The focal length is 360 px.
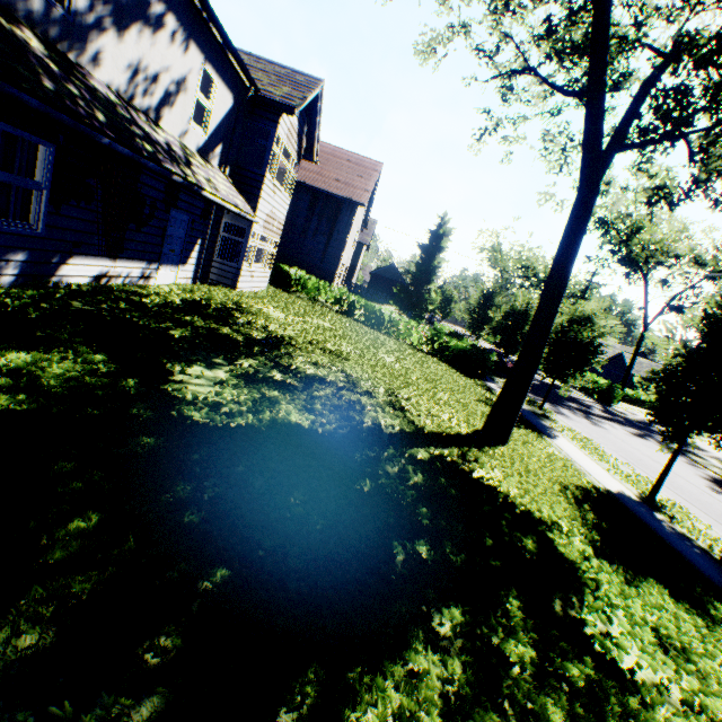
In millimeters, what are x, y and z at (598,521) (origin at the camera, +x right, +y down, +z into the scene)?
(5391, 3649, 8195)

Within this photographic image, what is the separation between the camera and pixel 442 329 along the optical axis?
34.2 meters

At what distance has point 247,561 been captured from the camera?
295cm

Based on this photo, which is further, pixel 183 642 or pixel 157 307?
pixel 157 307

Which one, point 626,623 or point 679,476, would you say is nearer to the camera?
point 626,623

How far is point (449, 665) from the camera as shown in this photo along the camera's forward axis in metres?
2.85

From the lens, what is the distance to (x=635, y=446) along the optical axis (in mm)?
19406

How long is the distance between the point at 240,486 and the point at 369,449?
268cm

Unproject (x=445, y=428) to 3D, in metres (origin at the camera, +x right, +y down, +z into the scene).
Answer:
(2.10, 1.68, 9.02)

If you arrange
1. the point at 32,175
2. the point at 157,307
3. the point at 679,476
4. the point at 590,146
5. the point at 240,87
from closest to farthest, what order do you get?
the point at 32,175 → the point at 157,307 → the point at 590,146 → the point at 240,87 → the point at 679,476

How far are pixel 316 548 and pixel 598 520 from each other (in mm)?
7795

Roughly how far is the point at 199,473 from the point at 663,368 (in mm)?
13901

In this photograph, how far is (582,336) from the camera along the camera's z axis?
60.1ft

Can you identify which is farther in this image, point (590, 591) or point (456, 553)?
point (590, 591)

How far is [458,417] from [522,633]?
7.61 meters

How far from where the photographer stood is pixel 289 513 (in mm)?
3703

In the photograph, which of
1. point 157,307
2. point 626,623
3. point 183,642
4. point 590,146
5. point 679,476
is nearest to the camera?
point 183,642

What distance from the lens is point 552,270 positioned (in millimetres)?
9938

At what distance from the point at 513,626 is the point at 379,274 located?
52.4 meters

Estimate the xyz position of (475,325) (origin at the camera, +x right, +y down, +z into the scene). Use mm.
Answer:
(10388, -3224, 32750)

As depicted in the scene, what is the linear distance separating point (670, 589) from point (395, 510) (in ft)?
19.3

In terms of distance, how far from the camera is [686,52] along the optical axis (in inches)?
391

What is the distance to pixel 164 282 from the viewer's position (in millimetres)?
11133
